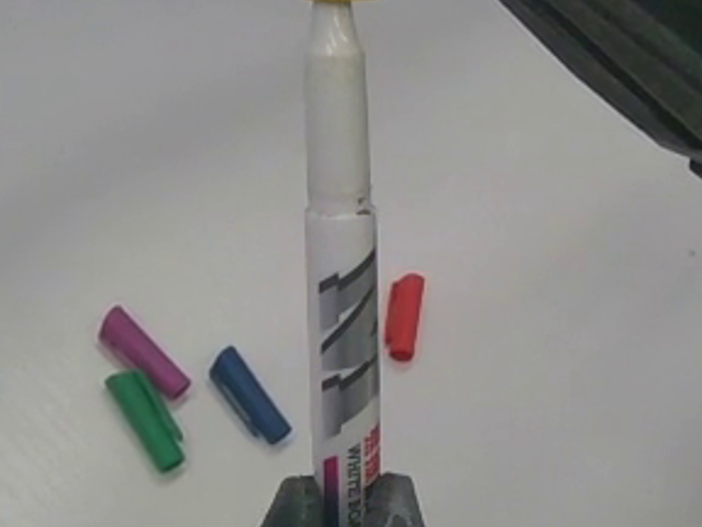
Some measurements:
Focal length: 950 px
how far is the point at column 186, row 284 from the point at column 496, row 511 in real life
Options: 61.1 cm | 8.1 cm | 15.9 cm | 31.1 cm
-> 15.9 cm
how far is the point at column 249, row 135 from the point at column 466, row 450 in real life
Options: 17.8 cm | 10.7 cm
-> 17.8 cm
how far is the point at column 157, row 30 from the point at column 642, row 403 in real life
Options: 10.5 cm | 29.5 cm | 17.6 cm
-> 29.5 cm
